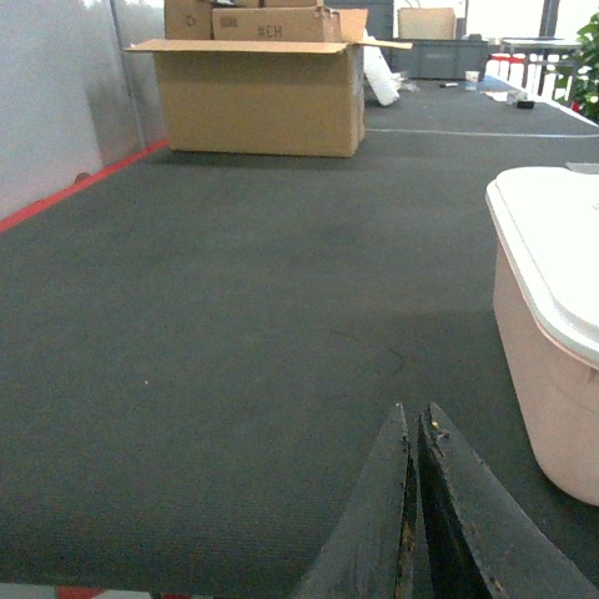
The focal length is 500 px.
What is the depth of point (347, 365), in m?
0.486
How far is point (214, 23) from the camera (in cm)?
113.0
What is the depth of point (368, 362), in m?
0.490
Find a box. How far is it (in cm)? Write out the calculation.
Position in the image: (192, 28)
Endpoints: (165, 19), (211, 19)
Apparent size = 211 − 165 = 46 px
Real size ≈ 10.3 cm
Distance = focal length × real size / apparent size = 500 × 10.3 / 46 = 112.0 cm
